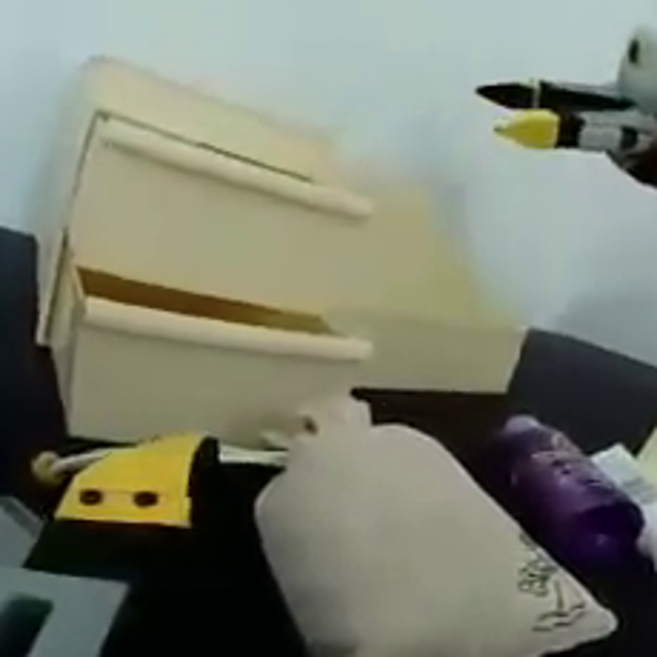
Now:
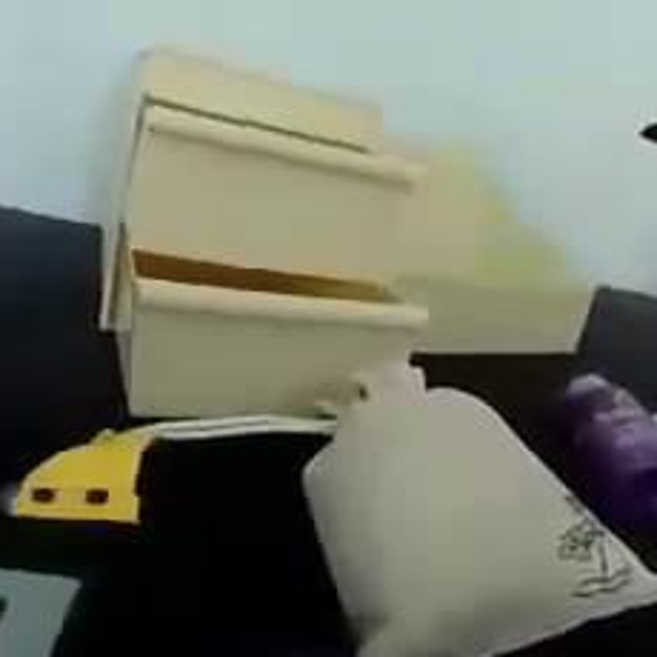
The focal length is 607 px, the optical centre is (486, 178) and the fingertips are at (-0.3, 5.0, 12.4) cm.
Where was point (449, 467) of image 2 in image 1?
[409, 499]
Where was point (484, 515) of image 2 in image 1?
[446, 548]
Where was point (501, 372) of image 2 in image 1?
[438, 410]
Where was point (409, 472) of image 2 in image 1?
[367, 504]
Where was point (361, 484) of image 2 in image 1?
[317, 516]
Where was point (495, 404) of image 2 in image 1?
[442, 440]
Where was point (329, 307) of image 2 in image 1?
[274, 337]
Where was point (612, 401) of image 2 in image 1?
[549, 442]
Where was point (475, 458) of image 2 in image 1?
[434, 491]
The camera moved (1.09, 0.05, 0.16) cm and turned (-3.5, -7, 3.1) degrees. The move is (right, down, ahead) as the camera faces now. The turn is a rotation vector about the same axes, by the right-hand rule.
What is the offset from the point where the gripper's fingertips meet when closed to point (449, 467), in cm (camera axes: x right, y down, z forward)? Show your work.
Same point in image 1: (409, 499)
Lens distortion: too large to triangulate
Depth ≈ 14.8 cm
Right of the camera ≈ -1.0 cm
Down from the camera ≈ 7.6 cm
From the fingertips = (right, down, depth) − fingertips = (-1.0, 7.6, 14.8) − (-0.3, 5.0, 12.4) = (-0.7, 2.6, 2.4) cm
Between the fingers? no
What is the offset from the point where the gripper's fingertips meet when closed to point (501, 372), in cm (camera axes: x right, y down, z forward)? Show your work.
Same point in image 1: (438, 410)
Lens distortion: too large to triangulate
Depth ≈ 37.7 cm
Right of the camera ≈ 1.0 cm
Down from the camera ≈ 12.5 cm
From the fingertips = (right, down, depth) − fingertips = (1.0, 12.5, 37.7) − (-0.3, 5.0, 12.4) = (1.3, 7.5, 25.3) cm
Between the fingers? no
